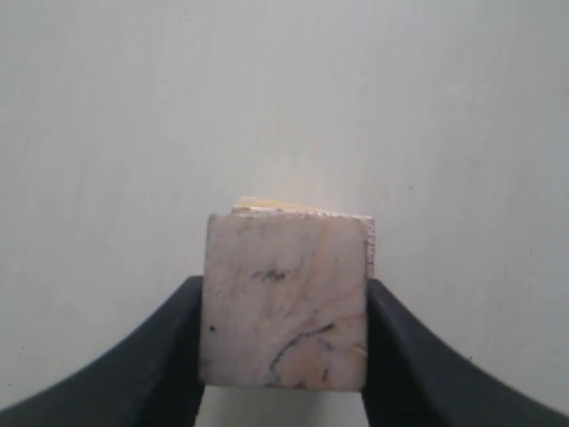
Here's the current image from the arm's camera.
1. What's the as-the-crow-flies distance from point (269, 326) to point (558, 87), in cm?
Looks like 35.9 cm.
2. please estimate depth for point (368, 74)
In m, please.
Close to 0.353 m.
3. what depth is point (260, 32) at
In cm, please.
35.9 cm or so.
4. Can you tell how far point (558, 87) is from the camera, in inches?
Depth: 13.8 in.
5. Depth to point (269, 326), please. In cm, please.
8.9 cm, roughly.
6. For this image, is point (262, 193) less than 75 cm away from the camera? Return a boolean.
True
